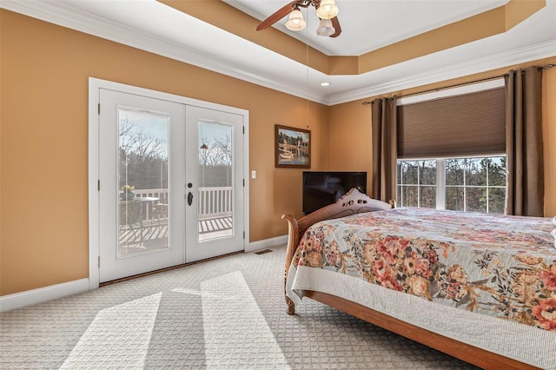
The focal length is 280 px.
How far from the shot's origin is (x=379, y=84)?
182 inches

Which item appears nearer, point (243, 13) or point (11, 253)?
point (11, 253)

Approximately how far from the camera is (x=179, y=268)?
3396mm

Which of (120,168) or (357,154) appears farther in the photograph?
(357,154)

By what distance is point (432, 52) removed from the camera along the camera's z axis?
3.50 m

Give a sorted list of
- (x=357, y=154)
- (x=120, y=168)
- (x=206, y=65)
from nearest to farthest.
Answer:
(x=120, y=168) < (x=206, y=65) < (x=357, y=154)

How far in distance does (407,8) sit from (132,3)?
2.79 metres

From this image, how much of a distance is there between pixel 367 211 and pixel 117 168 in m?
2.66

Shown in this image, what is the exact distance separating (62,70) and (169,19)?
110 cm

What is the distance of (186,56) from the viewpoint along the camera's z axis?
3.44 meters

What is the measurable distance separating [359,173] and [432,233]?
2.79m

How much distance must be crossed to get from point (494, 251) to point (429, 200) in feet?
10.1

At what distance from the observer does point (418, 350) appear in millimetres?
1836

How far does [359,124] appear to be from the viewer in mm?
5016

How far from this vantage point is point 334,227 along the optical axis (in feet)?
6.88

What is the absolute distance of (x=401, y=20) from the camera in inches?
131

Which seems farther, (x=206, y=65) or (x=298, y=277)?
(x=206, y=65)

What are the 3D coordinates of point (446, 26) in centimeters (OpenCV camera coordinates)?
(202, -191, 338)

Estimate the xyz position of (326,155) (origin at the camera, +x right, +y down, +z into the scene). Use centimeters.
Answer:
(94, -58, 546)

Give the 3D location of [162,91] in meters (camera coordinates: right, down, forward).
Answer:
(-1.36, -1.09, 3.29)

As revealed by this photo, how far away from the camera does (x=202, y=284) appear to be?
2936mm

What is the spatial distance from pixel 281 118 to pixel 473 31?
8.81ft

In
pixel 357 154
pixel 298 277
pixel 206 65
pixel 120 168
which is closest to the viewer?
pixel 298 277
